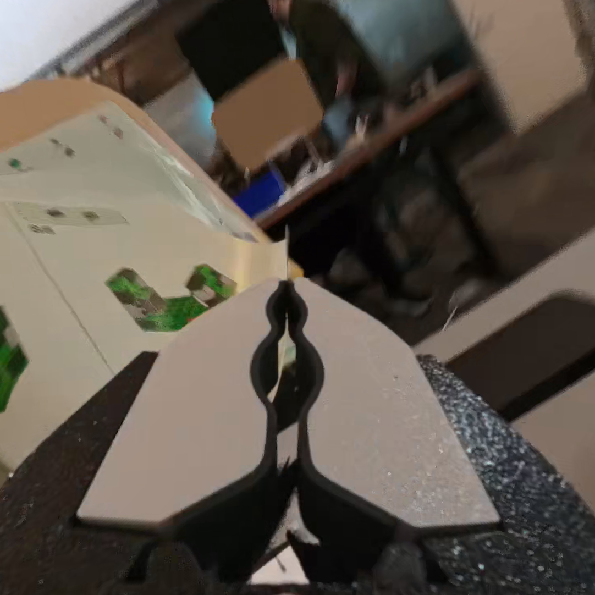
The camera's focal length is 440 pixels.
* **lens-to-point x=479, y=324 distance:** 47.5 centimeters.
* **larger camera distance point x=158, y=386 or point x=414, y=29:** Point x=414, y=29.
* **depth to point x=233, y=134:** 146.6 centimeters.
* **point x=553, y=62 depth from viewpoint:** 379.0 centimeters.
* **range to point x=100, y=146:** 27.8 centimeters.
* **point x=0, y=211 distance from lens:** 20.1 centimeters.
